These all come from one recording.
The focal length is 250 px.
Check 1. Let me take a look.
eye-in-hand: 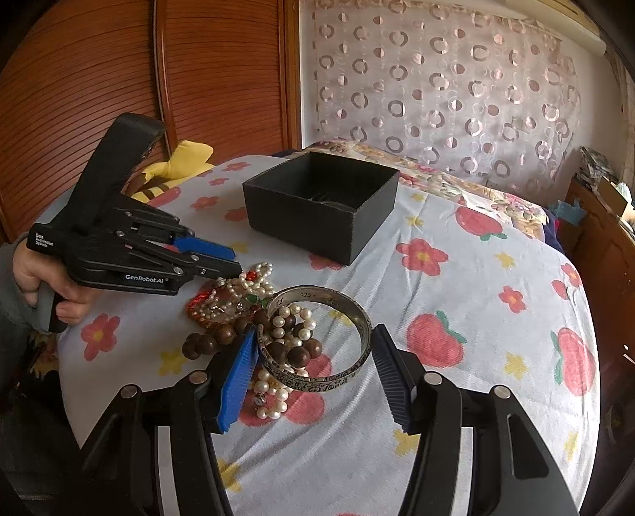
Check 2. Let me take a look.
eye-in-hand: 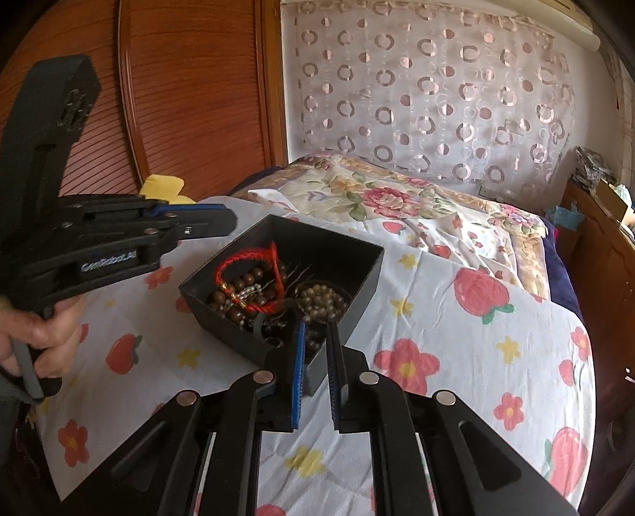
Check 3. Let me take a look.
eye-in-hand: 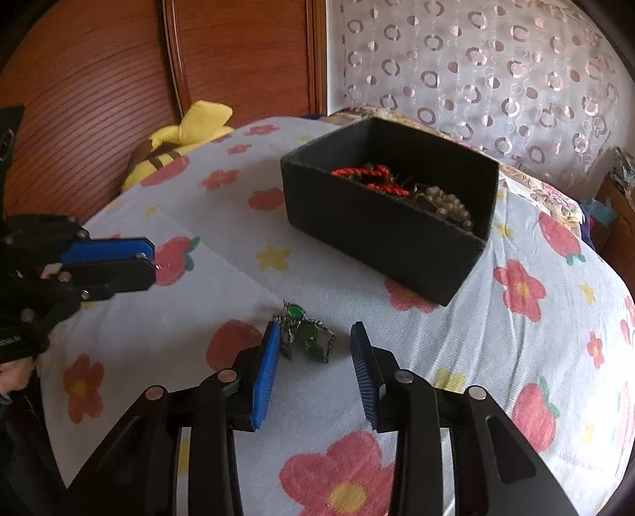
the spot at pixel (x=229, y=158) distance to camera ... 28.3 cm.
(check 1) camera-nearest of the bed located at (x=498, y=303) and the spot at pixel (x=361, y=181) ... The bed located at (x=498, y=303).
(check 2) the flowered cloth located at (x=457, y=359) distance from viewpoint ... 17.8 cm.
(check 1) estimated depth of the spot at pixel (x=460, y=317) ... 17.7 cm.
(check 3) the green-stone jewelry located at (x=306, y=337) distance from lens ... 12.2 cm.
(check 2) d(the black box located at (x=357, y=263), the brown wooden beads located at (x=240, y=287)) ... 11.4 cm.
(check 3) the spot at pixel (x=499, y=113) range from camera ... 119.2 cm.
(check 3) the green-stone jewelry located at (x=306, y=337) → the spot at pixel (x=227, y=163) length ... 24.1 cm.
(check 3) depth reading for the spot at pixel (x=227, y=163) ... 27.3 cm.
